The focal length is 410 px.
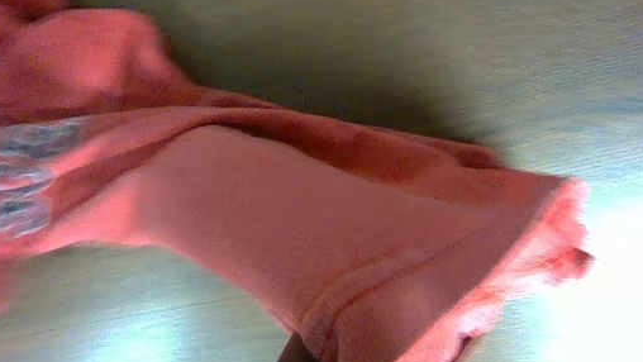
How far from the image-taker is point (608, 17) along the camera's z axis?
0.249 m

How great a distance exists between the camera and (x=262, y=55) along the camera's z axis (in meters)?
0.297

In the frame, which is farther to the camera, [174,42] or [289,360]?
[174,42]

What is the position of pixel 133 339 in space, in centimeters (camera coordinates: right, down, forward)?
(-16.9, 14.3, 36.8)

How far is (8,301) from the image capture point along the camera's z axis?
1.275 ft

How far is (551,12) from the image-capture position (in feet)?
0.837

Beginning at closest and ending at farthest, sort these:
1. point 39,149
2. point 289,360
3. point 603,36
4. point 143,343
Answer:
point 289,360 → point 603,36 → point 39,149 → point 143,343

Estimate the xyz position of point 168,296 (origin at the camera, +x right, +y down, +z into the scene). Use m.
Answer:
(-0.131, 0.099, 0.351)

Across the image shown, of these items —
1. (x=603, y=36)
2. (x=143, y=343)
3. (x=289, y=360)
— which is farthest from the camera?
(x=143, y=343)

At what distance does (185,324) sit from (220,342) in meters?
0.035

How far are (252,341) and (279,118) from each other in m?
0.194

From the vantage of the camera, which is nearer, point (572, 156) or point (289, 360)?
point (289, 360)

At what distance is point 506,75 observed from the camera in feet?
0.876

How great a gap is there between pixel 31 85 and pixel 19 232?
0.104m

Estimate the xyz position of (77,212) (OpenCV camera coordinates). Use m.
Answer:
(-0.167, 0.021, 0.283)

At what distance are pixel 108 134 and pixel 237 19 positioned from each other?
0.391 ft

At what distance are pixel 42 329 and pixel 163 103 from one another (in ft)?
0.875

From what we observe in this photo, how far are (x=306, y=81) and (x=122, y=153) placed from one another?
0.134m

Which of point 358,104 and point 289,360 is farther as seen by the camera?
point 358,104

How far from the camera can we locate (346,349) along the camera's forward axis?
0.074 m

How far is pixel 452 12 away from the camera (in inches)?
10.50

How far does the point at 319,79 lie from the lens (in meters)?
0.292

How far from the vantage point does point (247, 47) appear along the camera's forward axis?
298mm
